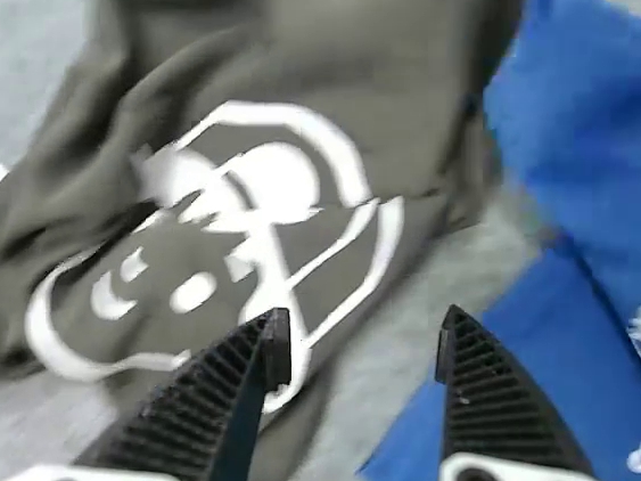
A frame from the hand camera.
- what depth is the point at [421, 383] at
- 20.4 centimeters
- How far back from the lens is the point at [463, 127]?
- 20.5 centimeters
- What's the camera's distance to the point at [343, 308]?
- 17.2 centimeters
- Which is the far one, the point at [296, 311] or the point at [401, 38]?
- The point at [401, 38]
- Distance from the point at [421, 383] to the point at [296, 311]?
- 6.6 centimeters
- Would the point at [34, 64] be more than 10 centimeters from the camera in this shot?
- Yes
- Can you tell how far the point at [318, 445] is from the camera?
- 20.4 centimeters
